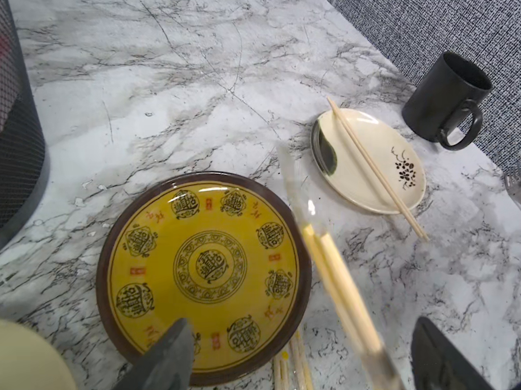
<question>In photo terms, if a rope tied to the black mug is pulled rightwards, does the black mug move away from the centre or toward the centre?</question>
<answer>away from the centre</answer>
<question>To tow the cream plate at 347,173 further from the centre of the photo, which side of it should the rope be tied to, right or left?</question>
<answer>right</answer>
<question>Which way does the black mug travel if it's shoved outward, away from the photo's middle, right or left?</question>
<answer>right</answer>
